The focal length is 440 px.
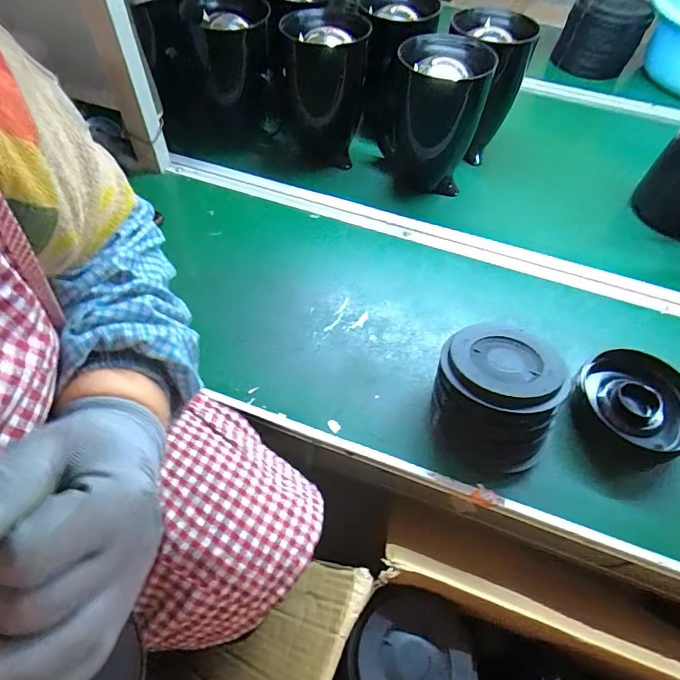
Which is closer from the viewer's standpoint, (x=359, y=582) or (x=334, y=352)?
(x=359, y=582)

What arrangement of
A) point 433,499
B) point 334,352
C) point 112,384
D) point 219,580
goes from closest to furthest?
point 112,384
point 219,580
point 334,352
point 433,499

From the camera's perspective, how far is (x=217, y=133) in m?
0.786

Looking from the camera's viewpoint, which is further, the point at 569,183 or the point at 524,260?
the point at 569,183

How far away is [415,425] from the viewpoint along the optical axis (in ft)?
1.600

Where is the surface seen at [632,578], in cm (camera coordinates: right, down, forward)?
(35.3, 28.7, 53.7)

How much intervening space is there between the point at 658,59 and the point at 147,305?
1265 millimetres

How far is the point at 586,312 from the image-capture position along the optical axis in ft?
1.941

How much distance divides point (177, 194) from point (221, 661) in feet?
1.993

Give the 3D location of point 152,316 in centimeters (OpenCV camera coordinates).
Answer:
(-11.8, -1.5, 28.0)

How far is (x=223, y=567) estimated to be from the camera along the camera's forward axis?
0.326 metres

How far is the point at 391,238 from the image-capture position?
0.652 m

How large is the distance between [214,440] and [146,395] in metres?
0.131

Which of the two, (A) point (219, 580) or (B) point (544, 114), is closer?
(A) point (219, 580)

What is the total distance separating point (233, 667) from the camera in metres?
0.459

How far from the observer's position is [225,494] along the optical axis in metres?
0.346

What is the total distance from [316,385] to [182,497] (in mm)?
205

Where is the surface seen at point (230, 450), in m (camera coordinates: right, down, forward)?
(-0.093, 0.094, 0.377)

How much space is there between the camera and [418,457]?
46.6cm

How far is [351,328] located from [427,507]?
26.5 centimetres

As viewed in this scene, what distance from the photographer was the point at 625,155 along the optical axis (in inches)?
35.80

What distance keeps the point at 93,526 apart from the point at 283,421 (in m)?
0.300

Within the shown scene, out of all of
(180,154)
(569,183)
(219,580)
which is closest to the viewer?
(219,580)
